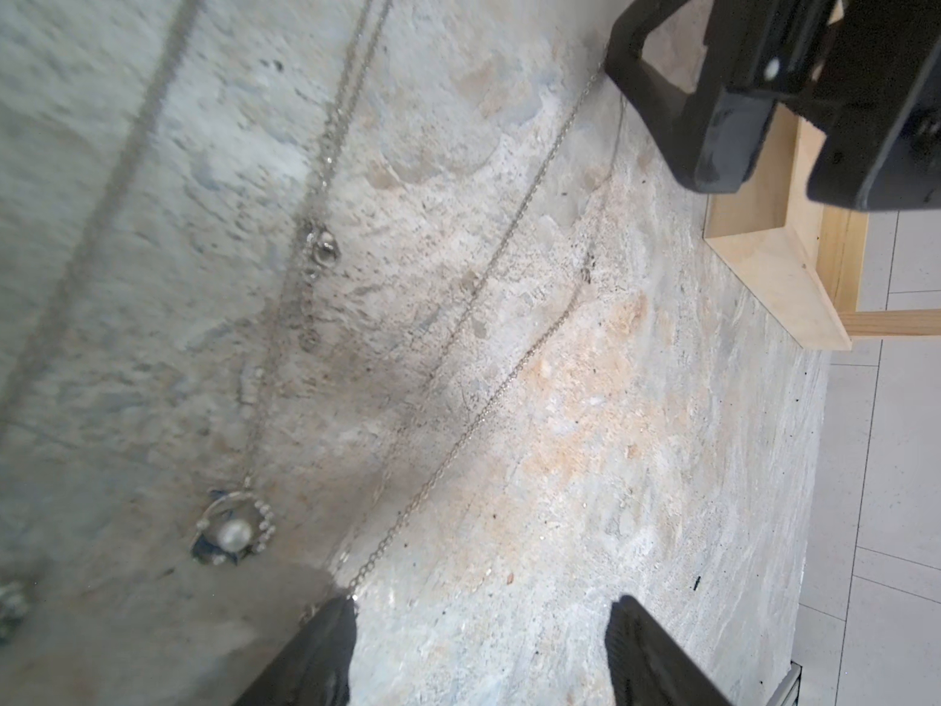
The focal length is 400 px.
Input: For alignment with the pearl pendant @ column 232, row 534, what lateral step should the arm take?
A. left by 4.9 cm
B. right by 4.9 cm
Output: A.
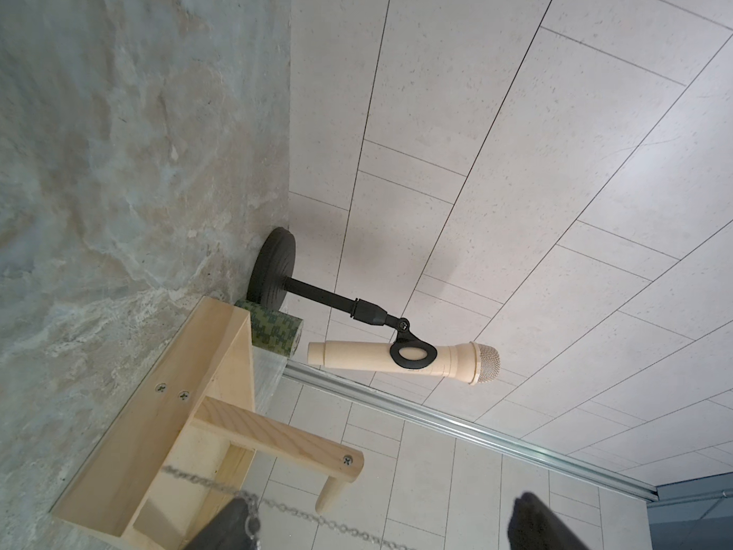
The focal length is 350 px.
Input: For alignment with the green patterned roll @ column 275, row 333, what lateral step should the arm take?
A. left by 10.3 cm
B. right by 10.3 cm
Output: A.
